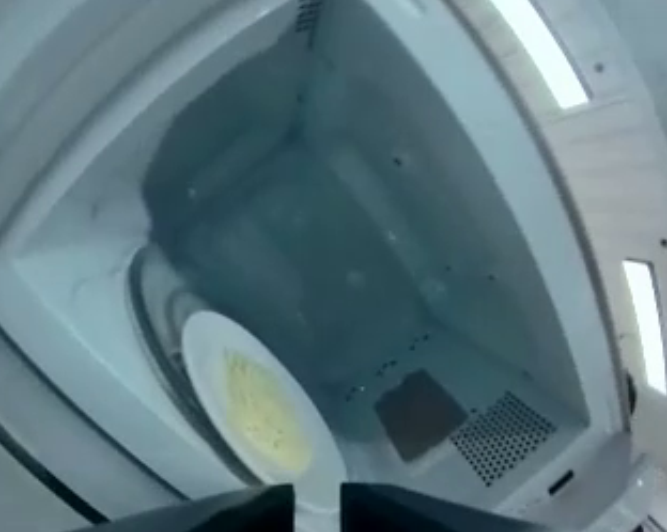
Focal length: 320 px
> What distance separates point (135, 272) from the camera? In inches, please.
Point (135, 272) sits about 7.1 in away.
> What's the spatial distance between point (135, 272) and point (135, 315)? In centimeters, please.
Around 3.8 cm, point to point.
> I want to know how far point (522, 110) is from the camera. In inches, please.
4.6 in or so.
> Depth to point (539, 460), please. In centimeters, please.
I'd say 16.0 cm.
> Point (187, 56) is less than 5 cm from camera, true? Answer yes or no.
No
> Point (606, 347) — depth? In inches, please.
About 5.5 in.
